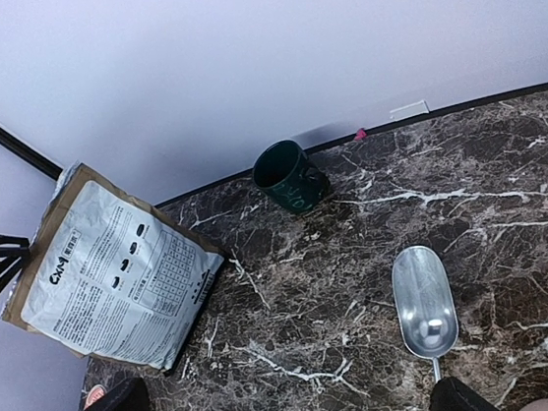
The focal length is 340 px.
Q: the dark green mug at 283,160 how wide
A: approx. 7.7 centimetres
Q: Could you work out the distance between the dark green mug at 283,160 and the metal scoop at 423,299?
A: approx. 31.6 centimetres
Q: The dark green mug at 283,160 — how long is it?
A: approx. 11.5 centimetres
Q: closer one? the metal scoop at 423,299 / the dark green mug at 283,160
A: the metal scoop
